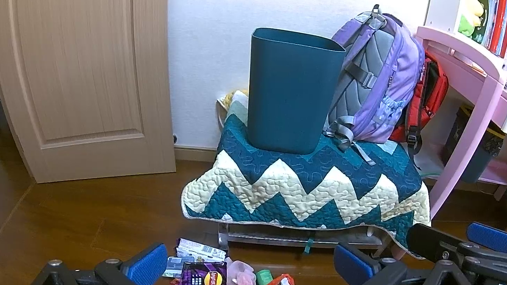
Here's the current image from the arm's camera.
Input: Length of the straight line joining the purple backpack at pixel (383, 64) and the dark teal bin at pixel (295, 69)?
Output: Roughly 11.3 in in a straight line.
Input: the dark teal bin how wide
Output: Probably around 7.8 in.
